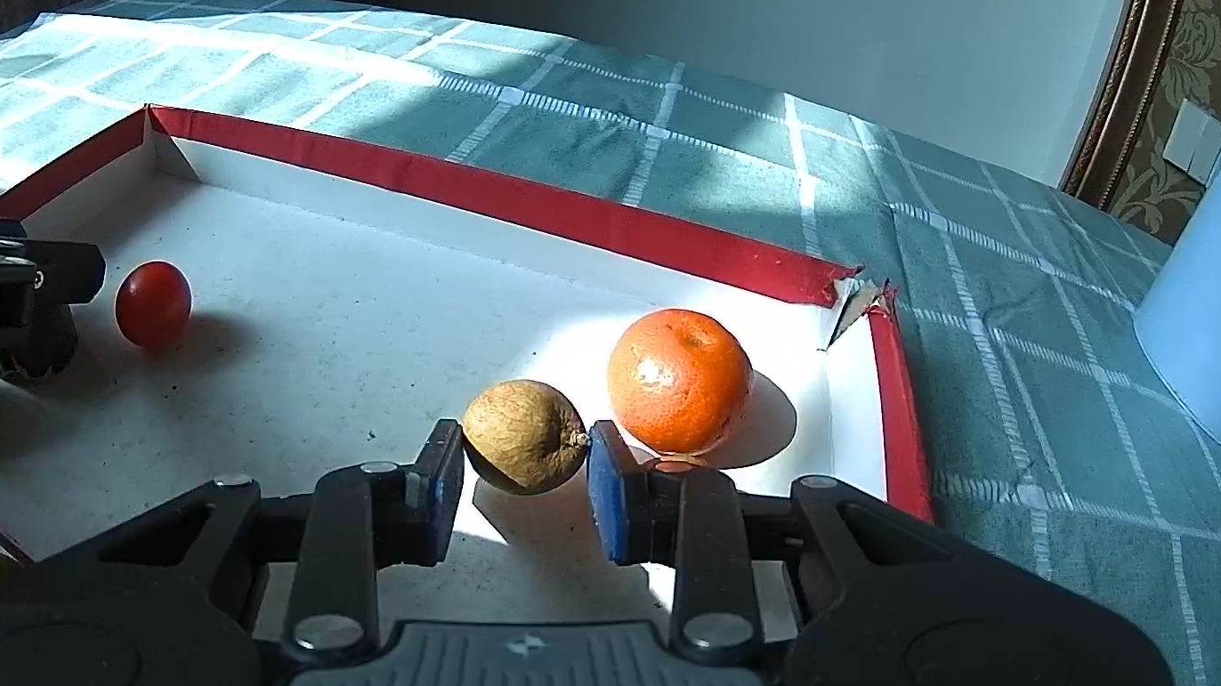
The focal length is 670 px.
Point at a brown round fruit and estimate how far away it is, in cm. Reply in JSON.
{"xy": [523, 432], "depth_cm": 13.6}
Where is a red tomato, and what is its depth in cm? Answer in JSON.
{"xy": [153, 300], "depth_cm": 18.7}
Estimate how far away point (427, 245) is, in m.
0.26
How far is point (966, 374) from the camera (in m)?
0.24
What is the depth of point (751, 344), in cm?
23.3
